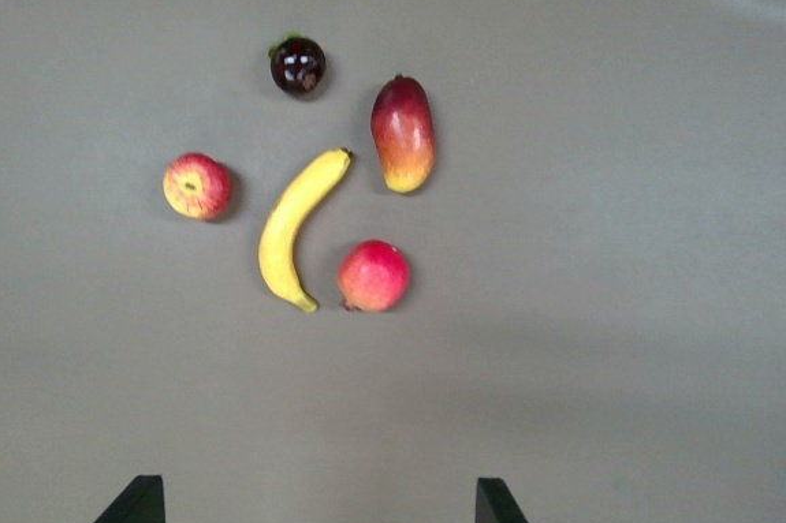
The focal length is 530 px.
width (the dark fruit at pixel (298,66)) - 0.06 meters.
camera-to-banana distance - 0.59 meters.
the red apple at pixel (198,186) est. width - 0.07 meters.
